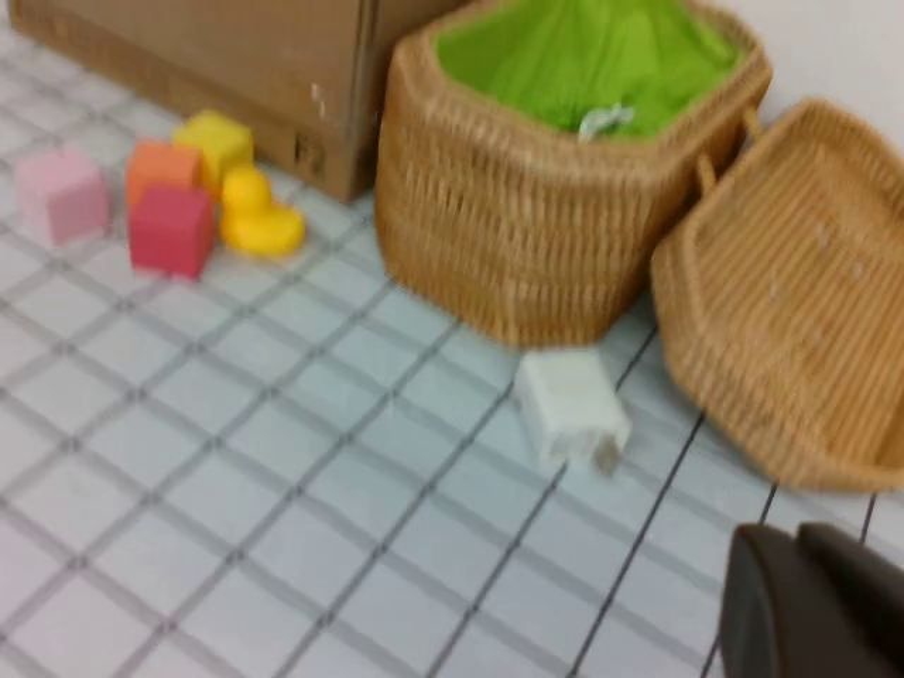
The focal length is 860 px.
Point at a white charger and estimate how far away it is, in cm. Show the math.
Position in the image: (575, 420)
Opposite edges: (545, 350), (595, 462)
Size in the image = √((595 - 545)² + (462 - 350)²) = 123 px
Physical size ≈ 6.4 cm
Depth = focal length · physical size / size in the image = 860 · 6.4 / 123 = 44.7 cm
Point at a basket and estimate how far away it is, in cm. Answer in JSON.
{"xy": [523, 226], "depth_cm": 44.7}
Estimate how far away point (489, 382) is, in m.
0.472
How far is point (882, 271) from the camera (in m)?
0.547
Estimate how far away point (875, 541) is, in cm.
43.9
